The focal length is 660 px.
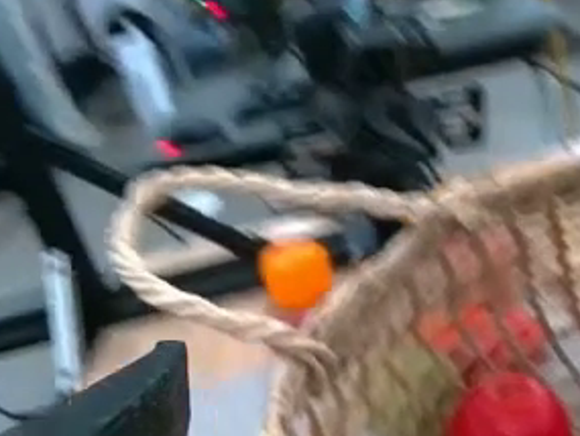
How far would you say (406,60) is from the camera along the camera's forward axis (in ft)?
1.821

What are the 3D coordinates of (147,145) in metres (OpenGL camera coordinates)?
(-0.246, 0.125, -1.197)

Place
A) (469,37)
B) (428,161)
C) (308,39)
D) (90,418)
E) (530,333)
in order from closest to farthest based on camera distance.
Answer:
1. (90,418)
2. (530,333)
3. (428,161)
4. (308,39)
5. (469,37)

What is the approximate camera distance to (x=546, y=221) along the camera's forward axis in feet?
1.108

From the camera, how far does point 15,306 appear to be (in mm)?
869

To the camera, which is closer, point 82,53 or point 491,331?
point 491,331

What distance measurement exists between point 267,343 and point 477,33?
86.5 centimetres

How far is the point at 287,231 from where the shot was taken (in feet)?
2.884

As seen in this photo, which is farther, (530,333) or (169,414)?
(530,333)

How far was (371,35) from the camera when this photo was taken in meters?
0.542

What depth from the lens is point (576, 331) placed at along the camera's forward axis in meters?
0.401

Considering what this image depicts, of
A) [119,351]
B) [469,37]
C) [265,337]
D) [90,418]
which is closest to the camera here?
[90,418]

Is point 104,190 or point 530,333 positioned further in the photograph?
point 104,190

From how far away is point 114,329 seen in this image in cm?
77.6

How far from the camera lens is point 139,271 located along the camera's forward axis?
29.0cm

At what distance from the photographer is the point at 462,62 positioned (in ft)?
3.290

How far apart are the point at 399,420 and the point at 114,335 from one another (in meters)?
0.459

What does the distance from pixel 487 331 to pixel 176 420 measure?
12.74 inches

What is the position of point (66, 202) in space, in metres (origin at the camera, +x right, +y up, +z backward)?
(-0.236, 0.015, -0.729)

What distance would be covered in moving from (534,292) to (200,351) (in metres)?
0.385

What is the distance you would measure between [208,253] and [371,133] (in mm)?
405

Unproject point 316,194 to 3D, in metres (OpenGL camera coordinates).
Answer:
(0.014, 0.011, -0.333)

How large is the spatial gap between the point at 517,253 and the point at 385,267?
0.087 meters
